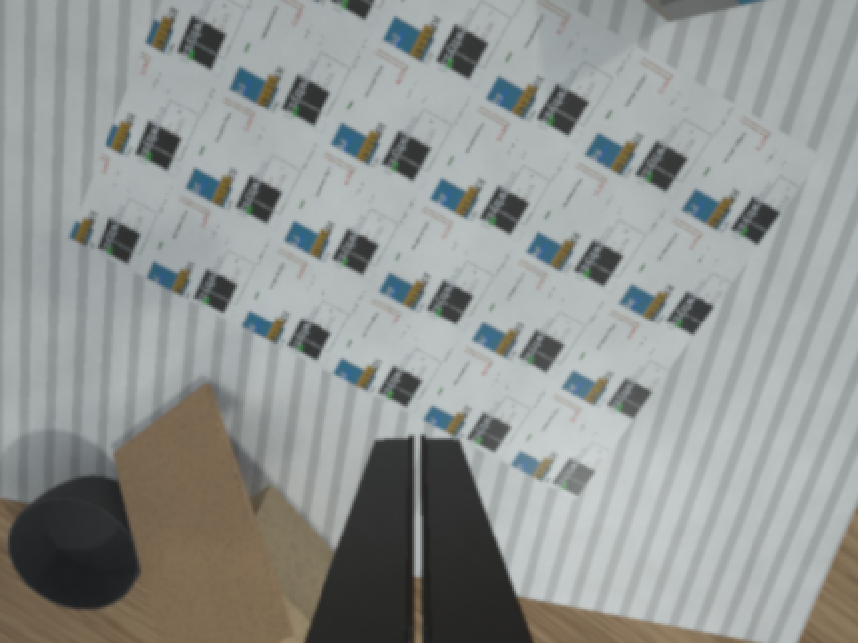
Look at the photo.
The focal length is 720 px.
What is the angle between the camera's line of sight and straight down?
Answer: Approximately 20°.
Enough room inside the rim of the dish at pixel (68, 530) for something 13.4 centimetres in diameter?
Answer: No.
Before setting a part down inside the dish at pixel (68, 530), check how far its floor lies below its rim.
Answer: Approximately 2.7 centimetres.
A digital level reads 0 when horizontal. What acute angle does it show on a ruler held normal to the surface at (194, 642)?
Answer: Approximately 48°.
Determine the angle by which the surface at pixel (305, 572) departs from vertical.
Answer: Approximately 0°.
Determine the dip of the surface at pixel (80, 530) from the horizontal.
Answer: Approximately 0°.
